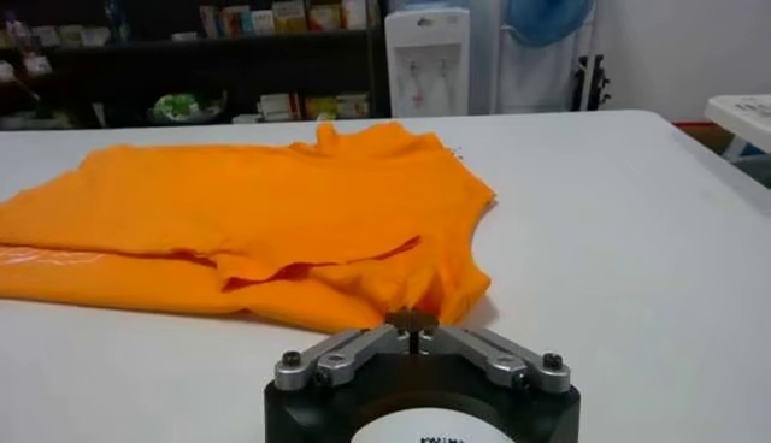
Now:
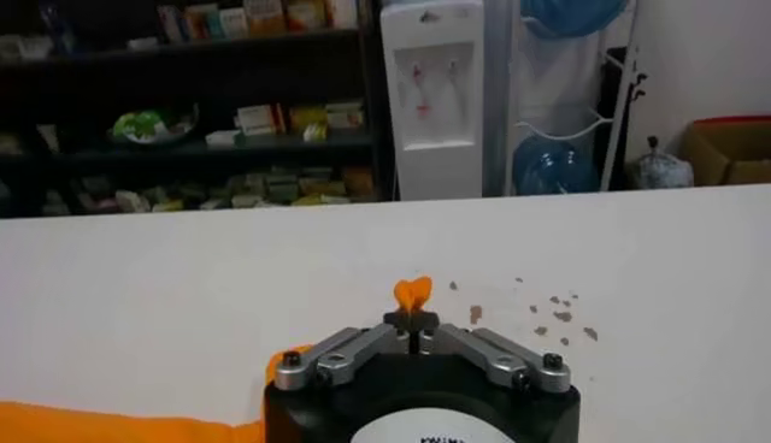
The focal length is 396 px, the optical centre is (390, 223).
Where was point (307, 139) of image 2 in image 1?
hidden
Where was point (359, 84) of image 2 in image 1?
[366, 79]
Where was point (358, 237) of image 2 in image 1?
[347, 132]
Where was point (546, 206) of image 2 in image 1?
[461, 120]
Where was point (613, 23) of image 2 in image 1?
[579, 34]
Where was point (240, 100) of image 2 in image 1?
[263, 89]
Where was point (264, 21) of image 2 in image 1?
[288, 21]
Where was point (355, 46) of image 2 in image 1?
[365, 45]
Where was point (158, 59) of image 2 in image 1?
[196, 51]
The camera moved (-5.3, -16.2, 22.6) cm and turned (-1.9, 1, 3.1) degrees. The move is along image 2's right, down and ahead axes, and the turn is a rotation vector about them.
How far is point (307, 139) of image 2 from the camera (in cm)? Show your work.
In image 1: hidden, so can't triangulate
Depth ≈ 148.1 cm
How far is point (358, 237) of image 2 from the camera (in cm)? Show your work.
In image 1: (347, 132)
Lens distortion: small
Without the rotation = (347, 132) rotated by (1.9, -1, -3.1) degrees = (334, 121)
Disparity in y = 121 - 237 = -116 px
Pixels from centre = 121 - 223 = -102 px
Depth = (focal length · move down - pixels from centre · move ahead) / disparity = (396 · (-16.2) - (-102) · 22.6) / (-116) = (-6415.2 - (-2305.2)) / (-116) = -4110 / (-116) = 35.4 cm
